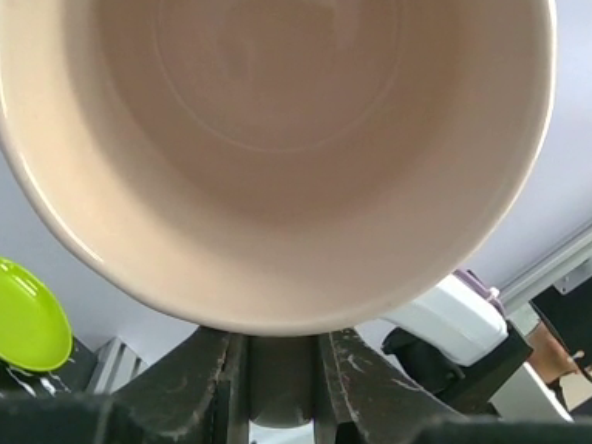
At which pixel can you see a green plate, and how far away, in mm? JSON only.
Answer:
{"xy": [14, 313], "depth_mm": 658}

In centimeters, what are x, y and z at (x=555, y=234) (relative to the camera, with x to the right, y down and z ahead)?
(35.1, 1.7, 81.4)

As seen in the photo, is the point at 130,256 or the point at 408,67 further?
the point at 408,67

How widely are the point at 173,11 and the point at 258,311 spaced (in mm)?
64

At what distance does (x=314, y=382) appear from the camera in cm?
11.9

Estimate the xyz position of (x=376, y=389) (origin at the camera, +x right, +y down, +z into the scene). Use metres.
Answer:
(0.012, 0.024, 0.087)

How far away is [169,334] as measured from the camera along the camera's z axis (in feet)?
2.70

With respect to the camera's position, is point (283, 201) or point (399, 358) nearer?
point (283, 201)

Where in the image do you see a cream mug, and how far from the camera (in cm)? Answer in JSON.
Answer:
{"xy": [266, 73], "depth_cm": 13.3}

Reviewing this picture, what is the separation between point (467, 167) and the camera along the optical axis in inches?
4.34

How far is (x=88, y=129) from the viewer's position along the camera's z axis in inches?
4.34

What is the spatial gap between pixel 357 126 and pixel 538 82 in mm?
44

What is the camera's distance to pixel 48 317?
0.69 meters

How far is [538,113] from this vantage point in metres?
0.10

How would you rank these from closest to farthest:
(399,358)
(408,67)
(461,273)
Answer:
(408,67), (461,273), (399,358)

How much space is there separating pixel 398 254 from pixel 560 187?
0.76 meters

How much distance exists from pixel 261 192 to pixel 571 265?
784 mm

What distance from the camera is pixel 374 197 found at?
124 millimetres

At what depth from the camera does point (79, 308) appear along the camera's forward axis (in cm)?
79.5
